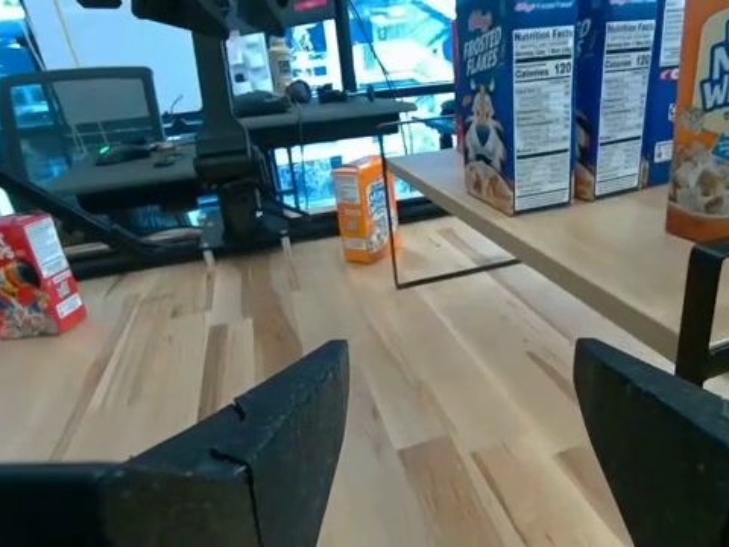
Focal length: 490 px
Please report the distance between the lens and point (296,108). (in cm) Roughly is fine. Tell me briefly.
Its depth is about 122 centimeters.

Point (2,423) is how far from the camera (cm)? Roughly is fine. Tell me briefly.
Point (2,423) sits about 42 centimeters away.

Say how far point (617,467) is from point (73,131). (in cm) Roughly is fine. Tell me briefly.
My estimate is 201 centimeters.

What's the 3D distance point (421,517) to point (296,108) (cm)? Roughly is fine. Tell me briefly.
About 111 centimeters apart.

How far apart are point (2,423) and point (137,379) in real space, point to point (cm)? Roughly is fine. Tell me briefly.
Roughly 10 centimeters in a straight line.

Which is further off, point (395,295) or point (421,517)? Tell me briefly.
Point (395,295) is more distant.

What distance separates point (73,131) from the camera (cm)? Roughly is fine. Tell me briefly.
Around 175 centimeters.

